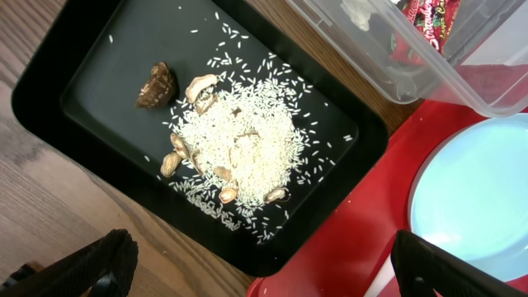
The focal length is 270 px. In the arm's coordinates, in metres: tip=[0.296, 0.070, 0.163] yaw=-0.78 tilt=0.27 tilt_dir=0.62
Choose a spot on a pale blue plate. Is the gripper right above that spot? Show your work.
Pale blue plate: at (468, 209)
Going straight down, the gripper lands at: (255, 151)
Offset right in the image ≈ 0.231 m
Offset up in the image ≈ -0.064 m
Image right, in the arm's axes = (cos(yaw), sin(yaw)) = (cos(-0.78), sin(-0.78)) = (0.711, -0.703)
Image up, in the arm's axes = (-sin(yaw), cos(yaw)) = (0.703, 0.711)
Move = offset right × image right + offset up × image up = 0.231 × (0.711, -0.703) + (-0.064) × (0.703, 0.711) = (0.119, -0.208) m
Target = tip + move = (0.296, 0.070) + (0.119, -0.208) = (0.415, -0.138) m
Length of the move = √(0.119² + (-0.208)²) = 0.240 m
Lined up (within 0.02 m)? 0.240 ≥ 0.02, so no
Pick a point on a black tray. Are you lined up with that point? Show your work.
Black tray: at (85, 75)
Going straight down, the gripper lands at: (255, 151)
Offset right in the image ≈ -0.156 m
Offset up in the image ≈ 0.071 m
Image right, in the arm's axes = (cos(yaw), sin(yaw)) = (cos(-0.78), sin(-0.78)) = (0.711, -0.703)
Image up, in the arm's axes = (-sin(yaw), cos(yaw)) = (0.703, 0.711)
Move = offset right × image right + offset up × image up = -0.156 × (0.711, -0.703) + 0.071 × (0.703, 0.711) = (-0.061, 0.160) m
Target = tip + move = (0.296, 0.070) + (-0.061, 0.160) = (0.235, 0.230) m
Length of the move = √((-0.061)² + 0.160²) = 0.171 m
Lined up (within 0.02 m)? 0.171 ≥ 0.02, so no
